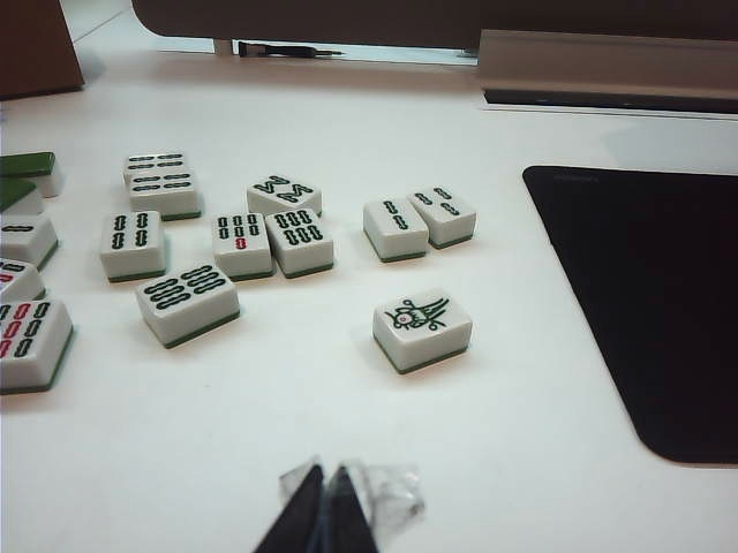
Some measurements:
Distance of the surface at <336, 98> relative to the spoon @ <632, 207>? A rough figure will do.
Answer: no spoon in this image
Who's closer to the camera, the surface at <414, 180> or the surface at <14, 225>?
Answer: the surface at <14, 225>
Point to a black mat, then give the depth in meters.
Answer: <645, 301>, 0.32 m
